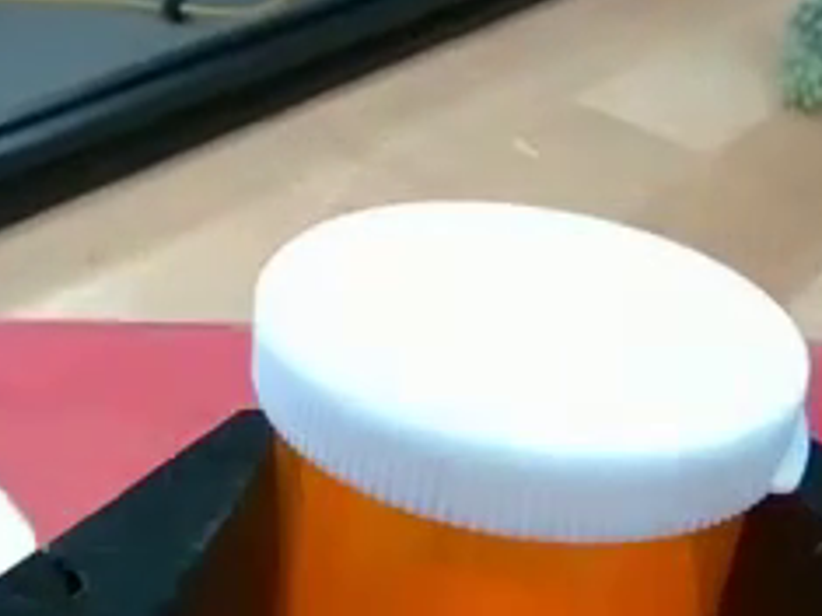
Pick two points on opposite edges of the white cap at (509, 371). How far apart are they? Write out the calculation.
True span ≈ 4.2 cm
Edges: (252, 357), (803, 388)
Apparent span = √((803 - 252)² + (388 - 357)²) = 552 px
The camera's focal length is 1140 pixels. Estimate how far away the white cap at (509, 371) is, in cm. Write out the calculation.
Depth = focal length · true span / apparent span = 1140 · 4.2 / 552 = 8.7 cm
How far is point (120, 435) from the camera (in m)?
0.14
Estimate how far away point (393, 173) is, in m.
0.30
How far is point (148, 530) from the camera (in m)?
0.08
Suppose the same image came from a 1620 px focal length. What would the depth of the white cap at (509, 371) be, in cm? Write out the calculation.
Depth = focal length · true span / apparent span = 1620 · 4.2 / 552 = 12.3 cm
